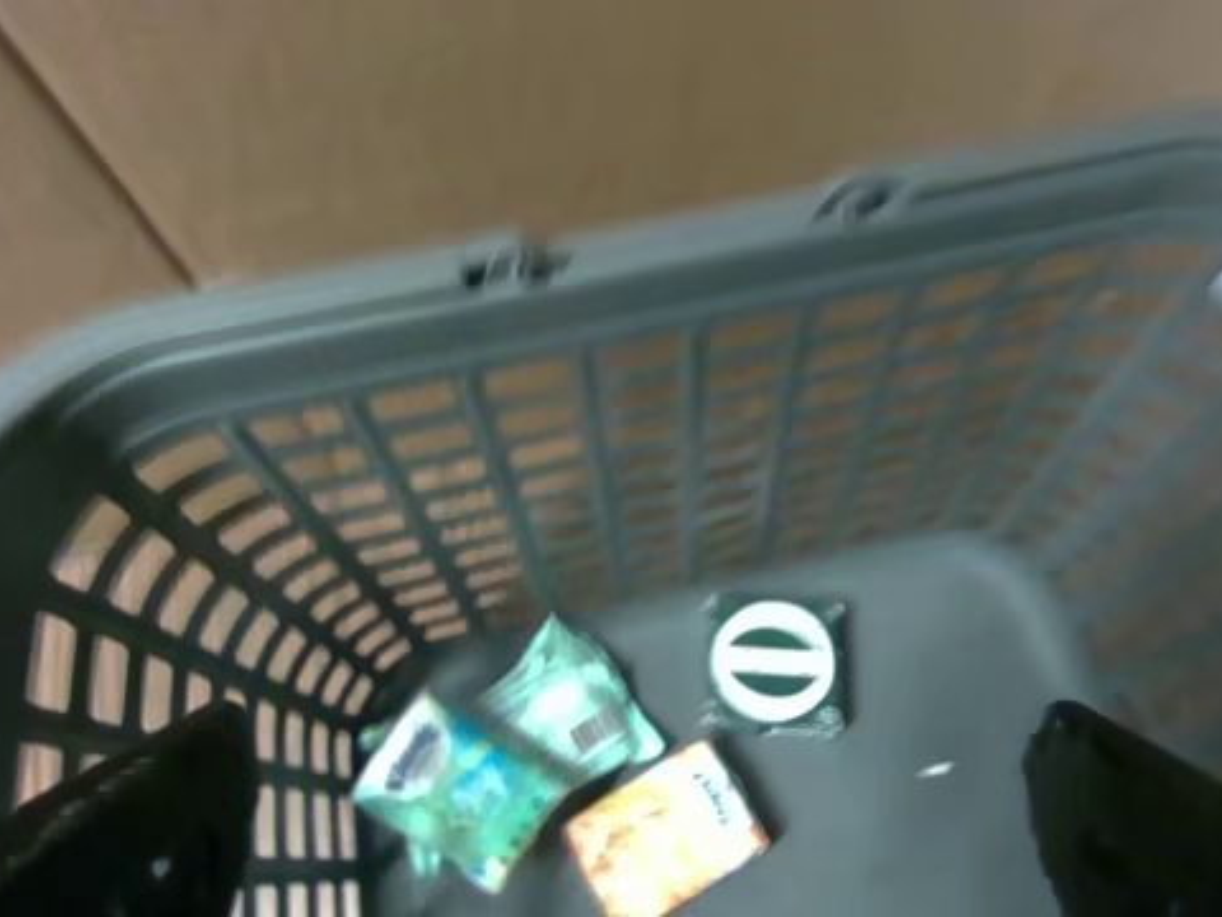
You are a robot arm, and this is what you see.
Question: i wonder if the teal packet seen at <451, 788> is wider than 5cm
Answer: yes

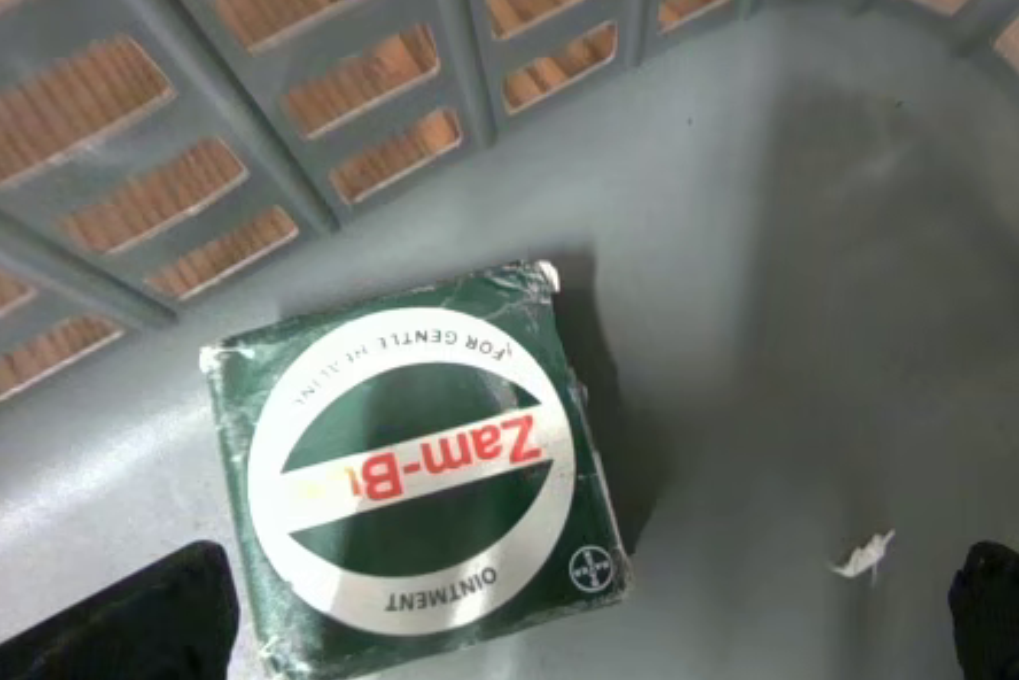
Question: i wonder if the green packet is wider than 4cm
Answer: yes

